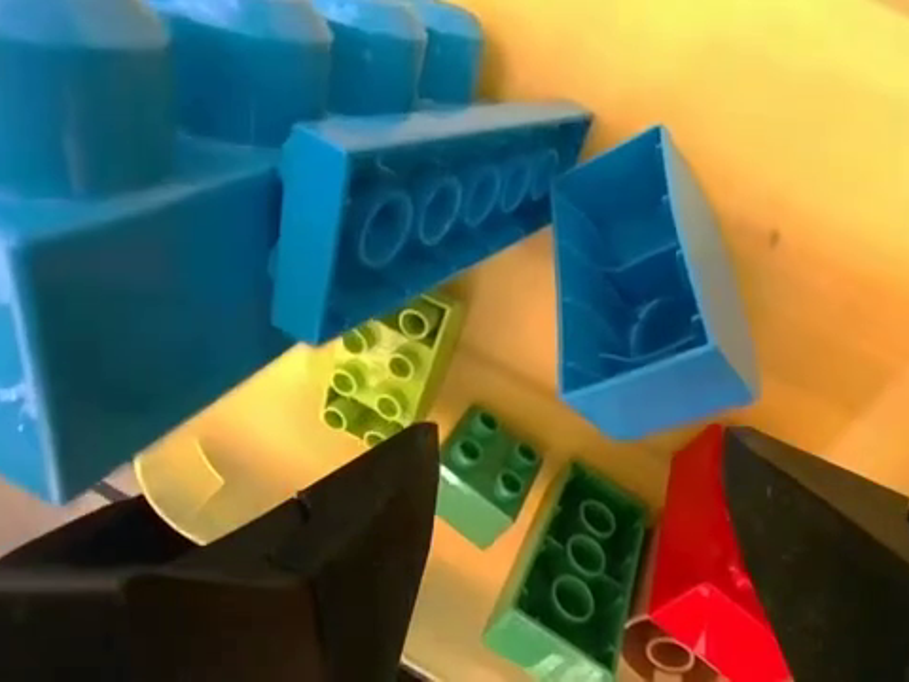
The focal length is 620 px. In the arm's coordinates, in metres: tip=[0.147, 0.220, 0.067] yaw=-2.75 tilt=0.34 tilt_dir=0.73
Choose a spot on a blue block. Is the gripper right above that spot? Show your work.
Blue block: at (665, 283)
Going straight down, the gripper lands at: (600, 410)
Gap right in the picture: about 0.006 m
Gap up in the picture: about 0.015 m
Picture right, in the arm's axes = (cos(yaw), sin(yaw)) = (cos(-2.75), sin(-2.75)) = (-0.924, -0.382)
Picture up, in the arm's axes = (-sin(yaw), cos(yaw)) = (0.382, -0.924)
Move = gap right * picture right + gap up * picture up = 0.006 * (-0.924, -0.382) + 0.015 * (0.382, -0.924) = (0.000, -0.016) m
New position = tip + move = (0.147, 0.220) + (0.000, -0.016) = (0.147, 0.204) m
Length of the move = sqrt(0.000^2 + (-0.016)^2) = 0.016 m
Lined up (within 0.02 m)? 0.016 < 0.02, so yes
